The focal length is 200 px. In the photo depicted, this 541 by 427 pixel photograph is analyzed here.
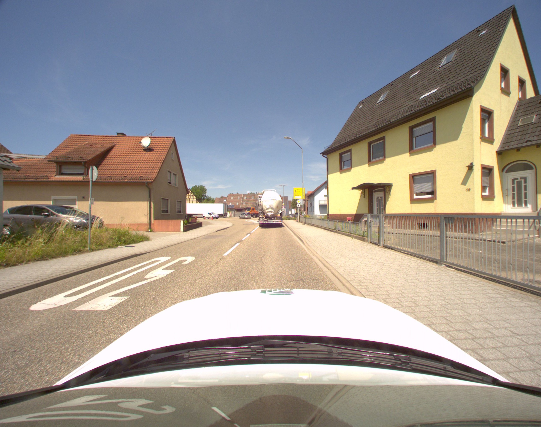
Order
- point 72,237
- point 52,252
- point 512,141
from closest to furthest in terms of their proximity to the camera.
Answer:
point 52,252 < point 72,237 < point 512,141

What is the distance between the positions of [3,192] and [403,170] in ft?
58.6

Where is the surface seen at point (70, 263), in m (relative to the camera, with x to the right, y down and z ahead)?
(-6.09, 1.50, 6.04)

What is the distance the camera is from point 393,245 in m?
7.19

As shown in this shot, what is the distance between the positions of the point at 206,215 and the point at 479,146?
161ft

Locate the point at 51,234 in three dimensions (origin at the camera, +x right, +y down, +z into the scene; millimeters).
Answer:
(-8000, 766, 7260)

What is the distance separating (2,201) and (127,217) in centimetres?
994

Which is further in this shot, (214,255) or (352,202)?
(352,202)

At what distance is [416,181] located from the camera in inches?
468

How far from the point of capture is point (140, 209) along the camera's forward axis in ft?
53.0

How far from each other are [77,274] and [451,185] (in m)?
15.2

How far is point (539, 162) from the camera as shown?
950 cm

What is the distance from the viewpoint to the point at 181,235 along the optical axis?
583 inches

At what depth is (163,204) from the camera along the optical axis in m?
18.5

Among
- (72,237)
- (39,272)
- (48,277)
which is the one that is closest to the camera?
(48,277)

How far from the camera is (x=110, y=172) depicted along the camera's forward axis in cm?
1633

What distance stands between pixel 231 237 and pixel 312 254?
7.19 metres

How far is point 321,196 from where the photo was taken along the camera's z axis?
1880 inches

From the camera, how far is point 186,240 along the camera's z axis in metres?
12.0

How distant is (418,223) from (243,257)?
5.61 m

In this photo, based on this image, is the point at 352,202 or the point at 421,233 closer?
the point at 421,233

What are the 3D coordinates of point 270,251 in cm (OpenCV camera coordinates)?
(-17, 156, 817)

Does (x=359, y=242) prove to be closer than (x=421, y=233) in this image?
No
